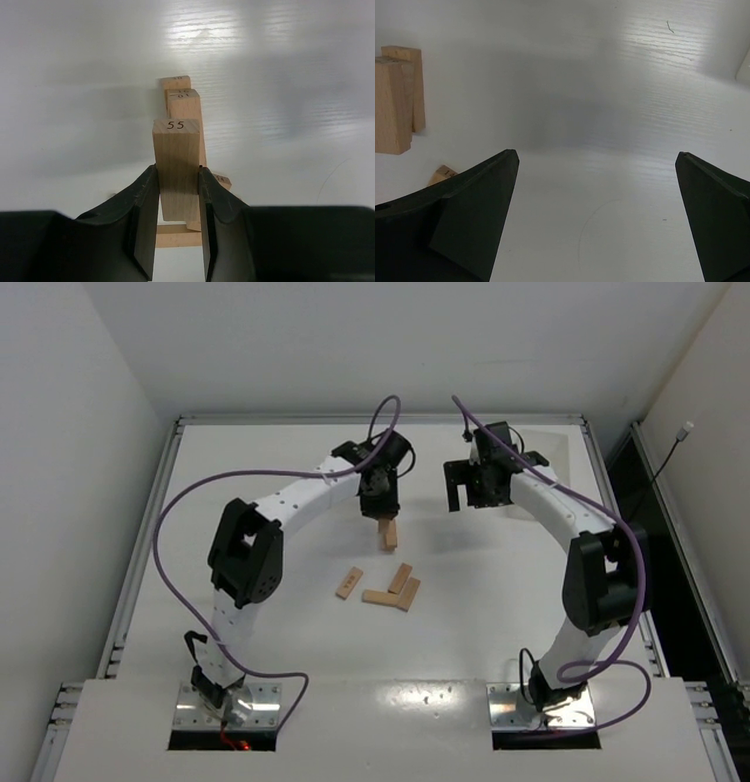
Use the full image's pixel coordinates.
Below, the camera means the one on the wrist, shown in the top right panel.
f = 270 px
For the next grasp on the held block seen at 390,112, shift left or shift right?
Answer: left
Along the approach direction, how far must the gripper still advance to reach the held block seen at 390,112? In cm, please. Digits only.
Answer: 6.5
